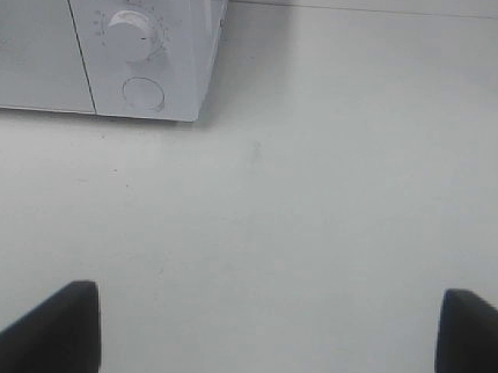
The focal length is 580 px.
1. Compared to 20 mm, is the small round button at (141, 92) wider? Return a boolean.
True
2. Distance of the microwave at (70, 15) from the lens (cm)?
It's about 44.4 cm away.
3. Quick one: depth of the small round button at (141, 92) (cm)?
It's roughly 49.5 cm from the lens.
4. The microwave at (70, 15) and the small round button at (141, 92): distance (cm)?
approx 8.3 cm
